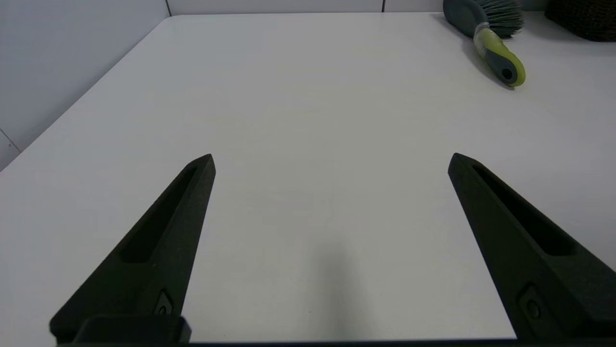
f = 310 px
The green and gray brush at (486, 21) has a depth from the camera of 441 millimeters.
